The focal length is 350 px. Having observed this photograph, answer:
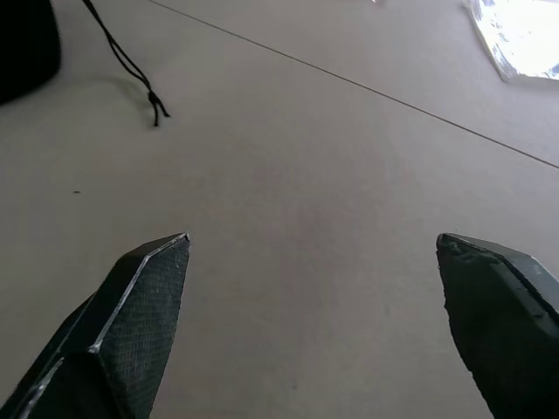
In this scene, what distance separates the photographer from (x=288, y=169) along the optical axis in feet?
0.71

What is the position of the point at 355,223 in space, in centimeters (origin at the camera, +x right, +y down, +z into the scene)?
(4.6, 0.8, 19.7)

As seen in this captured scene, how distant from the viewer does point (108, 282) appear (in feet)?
0.22

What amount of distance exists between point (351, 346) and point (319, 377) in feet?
0.07

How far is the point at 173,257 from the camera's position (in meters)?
0.09

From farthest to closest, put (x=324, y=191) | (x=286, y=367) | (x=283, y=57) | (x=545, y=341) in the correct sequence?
(x=283, y=57) → (x=324, y=191) → (x=286, y=367) → (x=545, y=341)

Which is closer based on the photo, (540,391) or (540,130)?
(540,391)

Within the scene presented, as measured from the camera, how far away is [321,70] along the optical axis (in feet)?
0.98

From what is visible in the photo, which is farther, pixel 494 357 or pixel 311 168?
pixel 311 168

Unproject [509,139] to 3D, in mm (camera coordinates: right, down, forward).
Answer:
(190, -57, 274)

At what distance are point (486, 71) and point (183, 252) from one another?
0.37 m

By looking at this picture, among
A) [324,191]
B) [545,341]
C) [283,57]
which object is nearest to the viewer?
[545,341]

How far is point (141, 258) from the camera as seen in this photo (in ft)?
0.24

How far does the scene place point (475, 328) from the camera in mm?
76

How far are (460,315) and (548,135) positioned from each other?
0.29 m

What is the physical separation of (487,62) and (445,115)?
0.12m

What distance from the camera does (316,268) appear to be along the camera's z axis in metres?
0.17

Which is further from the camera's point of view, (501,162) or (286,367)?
(501,162)

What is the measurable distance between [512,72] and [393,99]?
0.15 metres

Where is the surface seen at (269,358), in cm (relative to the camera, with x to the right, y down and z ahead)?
(-0.2, 6.1, 14.0)

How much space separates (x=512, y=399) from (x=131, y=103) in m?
0.25

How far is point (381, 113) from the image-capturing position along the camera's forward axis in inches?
10.72

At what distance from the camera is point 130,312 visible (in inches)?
2.51
